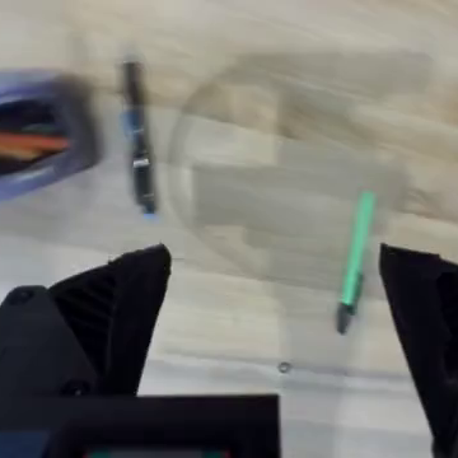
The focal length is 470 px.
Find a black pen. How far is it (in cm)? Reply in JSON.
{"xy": [131, 68], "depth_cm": 38.7}
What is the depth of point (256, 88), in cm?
40.4
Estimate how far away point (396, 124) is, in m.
0.424
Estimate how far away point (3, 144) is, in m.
0.363
